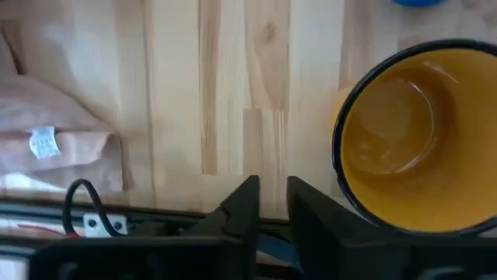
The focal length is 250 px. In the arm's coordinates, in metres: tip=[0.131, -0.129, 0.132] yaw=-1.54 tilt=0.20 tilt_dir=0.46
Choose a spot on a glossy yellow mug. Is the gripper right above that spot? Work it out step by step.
Glossy yellow mug: pixel (415, 132)
Spot straight below the gripper: (274, 138)
Error right in the image: about 0.126 m
Error up in the image: about 0.009 m
Image right, in the arm's axes = (cos(yaw), sin(yaw)) = (cos(-1.54), sin(-1.54)) = (0.031, -1.000)
Image up, in the arm's axes = (-sin(yaw), cos(yaw)) = (1.000, 0.031)
Move = error right * image right + error up * image up = 0.126 * (0.031, -1.000) + 0.009 * (1.000, 0.031) = (0.013, -0.126) m
Goal = tip + move = (0.131, -0.129) + (0.013, -0.126) = (0.144, -0.255) m
Length of the move = sqrt(0.013^2 + (-0.126)^2) = 0.127 m
Lined up (within 0.02 m)? 0.127 >= 0.02, so no
